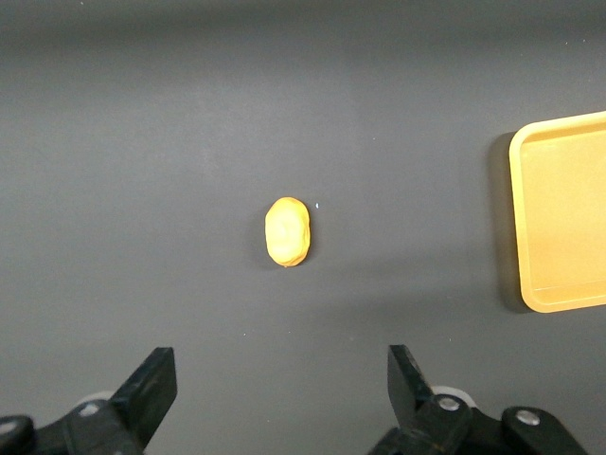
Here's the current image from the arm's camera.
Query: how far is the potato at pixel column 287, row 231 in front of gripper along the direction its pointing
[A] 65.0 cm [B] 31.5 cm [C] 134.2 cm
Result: B
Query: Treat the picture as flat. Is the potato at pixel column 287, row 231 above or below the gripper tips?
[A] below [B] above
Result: B
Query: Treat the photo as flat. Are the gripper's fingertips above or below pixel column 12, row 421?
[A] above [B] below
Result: A
